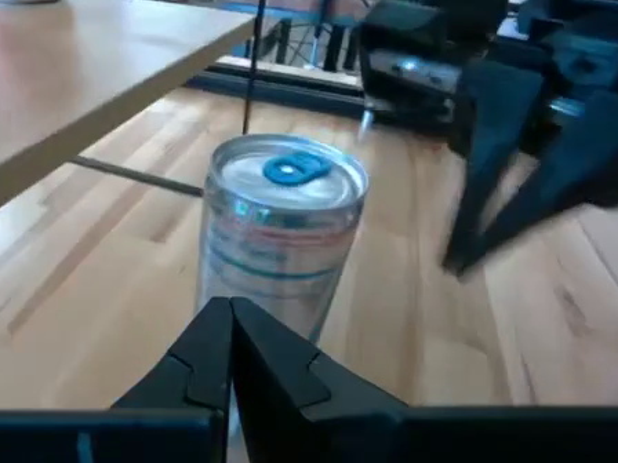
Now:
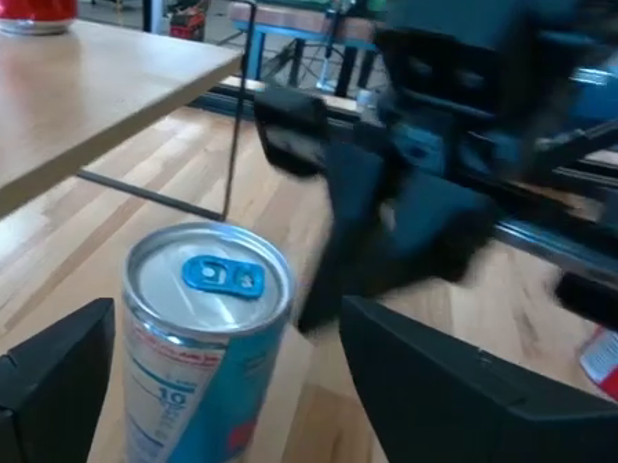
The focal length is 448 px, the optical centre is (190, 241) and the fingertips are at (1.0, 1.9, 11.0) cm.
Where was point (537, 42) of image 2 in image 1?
out of view
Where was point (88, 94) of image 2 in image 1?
[89, 61]
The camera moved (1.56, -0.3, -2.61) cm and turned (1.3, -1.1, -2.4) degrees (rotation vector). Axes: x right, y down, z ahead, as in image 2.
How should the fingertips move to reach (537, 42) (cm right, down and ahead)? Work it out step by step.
In image 1: out of view, so can't triangulate
Estimated depth ≈ 14.0 cm
Right of the camera ≈ 11.0 cm
Down from the camera ≈ -6.3 cm
Offset = (right, down, depth) - fingertips = (11.0, -6.3, 14.0) - (1.0, 1.9, 11.0) = (10.0, -8.2, 3.0) cm
Between the fingers? no
